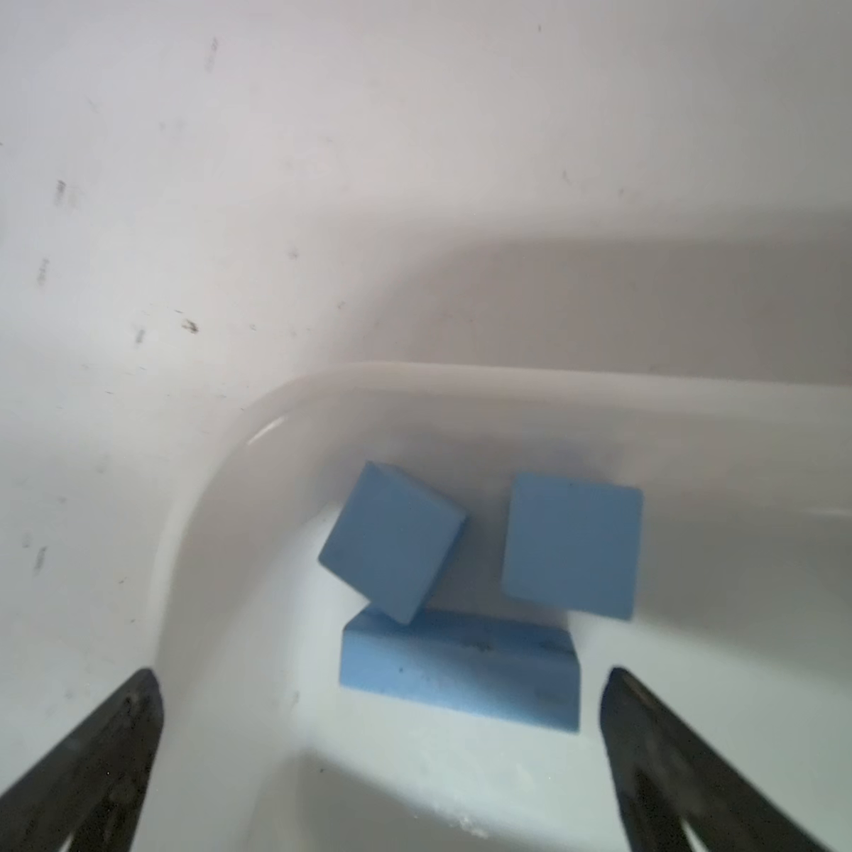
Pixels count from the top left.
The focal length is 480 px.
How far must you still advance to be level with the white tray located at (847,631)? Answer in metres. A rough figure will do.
about 0.03 m
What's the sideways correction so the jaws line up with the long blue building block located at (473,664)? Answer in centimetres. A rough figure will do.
2 cm right
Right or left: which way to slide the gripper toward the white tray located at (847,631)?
right
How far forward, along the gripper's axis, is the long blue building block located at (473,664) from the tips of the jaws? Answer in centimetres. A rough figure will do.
about 2 cm
